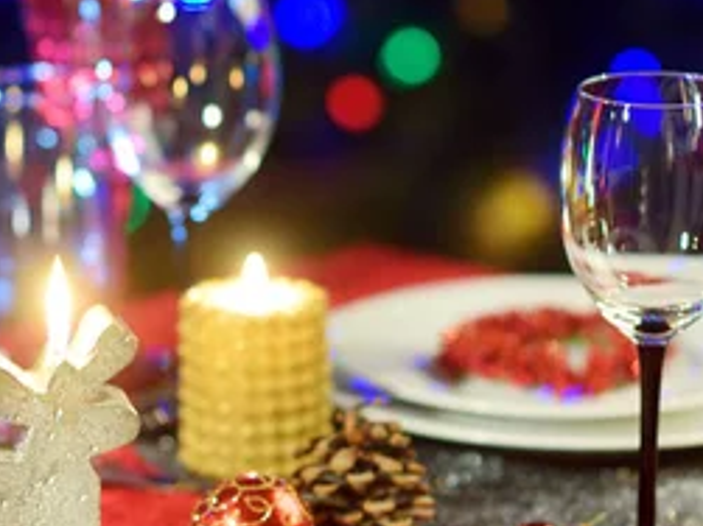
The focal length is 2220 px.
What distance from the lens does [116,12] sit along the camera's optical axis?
1.75 m

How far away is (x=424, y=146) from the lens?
4.77m

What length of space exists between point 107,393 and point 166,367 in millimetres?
533

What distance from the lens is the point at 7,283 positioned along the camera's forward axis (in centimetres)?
190

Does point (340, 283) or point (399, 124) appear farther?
point (399, 124)

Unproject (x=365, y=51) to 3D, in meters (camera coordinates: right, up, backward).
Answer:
(0.03, 0.44, -4.63)

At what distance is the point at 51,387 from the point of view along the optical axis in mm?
1300

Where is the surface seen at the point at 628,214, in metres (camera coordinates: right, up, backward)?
(0.17, 0.03, -1.34)

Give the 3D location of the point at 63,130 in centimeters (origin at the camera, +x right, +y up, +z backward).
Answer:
(-24, 11, -187)

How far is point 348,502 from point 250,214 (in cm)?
331

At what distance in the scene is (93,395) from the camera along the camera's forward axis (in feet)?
4.31

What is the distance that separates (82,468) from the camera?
132cm

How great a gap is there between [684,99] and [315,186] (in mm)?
3484

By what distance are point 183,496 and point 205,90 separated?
0.36 m

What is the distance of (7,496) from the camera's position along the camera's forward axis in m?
1.30

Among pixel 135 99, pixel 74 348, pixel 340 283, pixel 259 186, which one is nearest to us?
pixel 74 348

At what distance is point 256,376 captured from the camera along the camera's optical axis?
1582mm

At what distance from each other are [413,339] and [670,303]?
0.51 metres

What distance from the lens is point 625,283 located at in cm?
135

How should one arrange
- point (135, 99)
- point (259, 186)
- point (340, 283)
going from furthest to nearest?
point (259, 186)
point (340, 283)
point (135, 99)

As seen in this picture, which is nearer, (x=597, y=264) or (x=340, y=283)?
(x=597, y=264)

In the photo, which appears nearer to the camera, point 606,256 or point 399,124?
point 606,256

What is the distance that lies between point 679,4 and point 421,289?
87.8 inches
